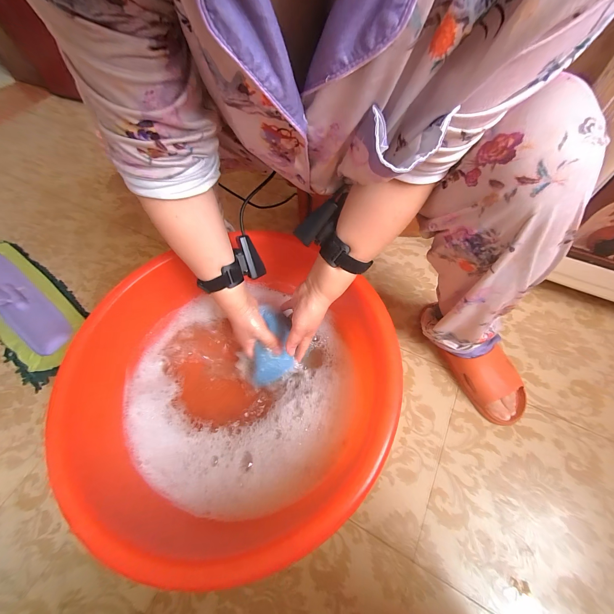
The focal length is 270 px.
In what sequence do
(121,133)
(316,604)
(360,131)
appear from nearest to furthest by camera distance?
(360,131), (121,133), (316,604)

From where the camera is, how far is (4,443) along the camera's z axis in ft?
1.63

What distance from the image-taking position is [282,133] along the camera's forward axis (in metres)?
0.24

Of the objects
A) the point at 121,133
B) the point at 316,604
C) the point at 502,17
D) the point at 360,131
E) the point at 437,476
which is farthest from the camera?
the point at 437,476

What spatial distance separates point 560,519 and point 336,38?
2.096ft

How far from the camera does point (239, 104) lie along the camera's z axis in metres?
0.22

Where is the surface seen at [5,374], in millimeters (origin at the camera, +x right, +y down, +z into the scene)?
(-620, 140, 558)

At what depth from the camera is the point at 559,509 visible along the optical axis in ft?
1.34

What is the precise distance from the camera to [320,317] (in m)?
0.40

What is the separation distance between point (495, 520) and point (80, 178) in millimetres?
1368

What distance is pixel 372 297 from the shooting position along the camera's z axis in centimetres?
42.3

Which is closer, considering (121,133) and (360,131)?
(360,131)

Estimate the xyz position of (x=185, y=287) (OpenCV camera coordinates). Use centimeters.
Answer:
(-23.7, -3.8, 53.1)

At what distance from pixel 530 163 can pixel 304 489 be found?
44.1 centimetres

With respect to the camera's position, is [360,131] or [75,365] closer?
[360,131]

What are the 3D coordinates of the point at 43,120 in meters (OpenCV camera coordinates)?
(-1.057, -0.747, 1.090)

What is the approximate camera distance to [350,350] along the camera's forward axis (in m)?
0.48

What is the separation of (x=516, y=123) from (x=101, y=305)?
0.56 metres

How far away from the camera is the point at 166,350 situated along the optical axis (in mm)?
525

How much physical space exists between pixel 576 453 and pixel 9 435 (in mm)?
998

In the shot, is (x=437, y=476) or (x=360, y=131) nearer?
(x=360, y=131)

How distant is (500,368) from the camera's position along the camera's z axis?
1.578 ft

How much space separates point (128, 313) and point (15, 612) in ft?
1.45
